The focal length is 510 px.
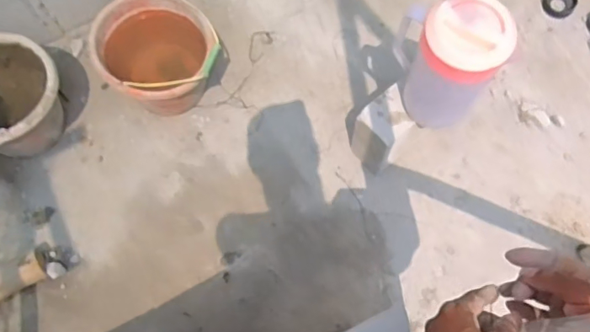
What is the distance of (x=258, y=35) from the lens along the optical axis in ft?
4.859

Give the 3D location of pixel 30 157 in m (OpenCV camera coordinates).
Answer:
(-0.691, -0.020, 1.350)

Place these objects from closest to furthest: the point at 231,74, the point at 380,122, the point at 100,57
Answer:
the point at 380,122 < the point at 100,57 < the point at 231,74

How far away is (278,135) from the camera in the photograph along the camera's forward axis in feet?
4.478

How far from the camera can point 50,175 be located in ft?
4.361

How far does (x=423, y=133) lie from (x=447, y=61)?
469 mm

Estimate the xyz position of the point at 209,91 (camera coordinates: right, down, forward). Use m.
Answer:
(-0.231, -0.199, 1.417)

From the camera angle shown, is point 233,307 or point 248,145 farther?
point 248,145

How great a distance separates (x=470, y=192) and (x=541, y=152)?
23.6 cm

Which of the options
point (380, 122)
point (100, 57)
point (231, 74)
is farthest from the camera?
point (231, 74)

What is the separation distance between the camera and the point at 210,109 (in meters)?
1.389

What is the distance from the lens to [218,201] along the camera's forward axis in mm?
1294

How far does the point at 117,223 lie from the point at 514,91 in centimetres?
110.5

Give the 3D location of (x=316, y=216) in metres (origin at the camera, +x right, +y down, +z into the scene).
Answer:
(0.056, 0.131, 1.281)

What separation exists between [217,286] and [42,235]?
1.530 ft

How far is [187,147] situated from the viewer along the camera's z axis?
53.26 inches

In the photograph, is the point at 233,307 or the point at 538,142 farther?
the point at 538,142

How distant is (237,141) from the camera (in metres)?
1.354

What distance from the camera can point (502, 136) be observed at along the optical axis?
1.357m

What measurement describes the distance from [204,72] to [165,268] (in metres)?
0.480

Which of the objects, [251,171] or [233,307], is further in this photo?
[251,171]

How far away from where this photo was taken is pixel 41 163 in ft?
4.376

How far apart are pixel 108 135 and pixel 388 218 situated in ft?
2.530
